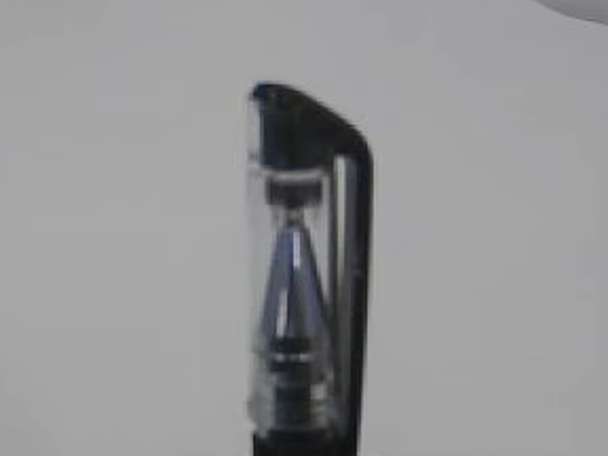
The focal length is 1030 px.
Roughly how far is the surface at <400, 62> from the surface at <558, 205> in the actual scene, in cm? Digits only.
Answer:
21.0
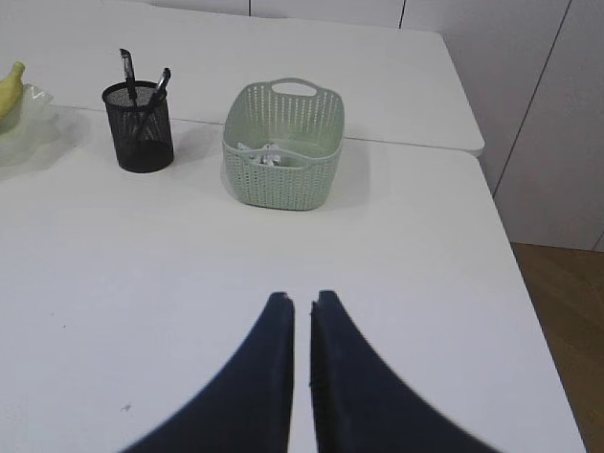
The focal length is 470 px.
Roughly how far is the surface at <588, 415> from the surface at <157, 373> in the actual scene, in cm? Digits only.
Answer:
114.7
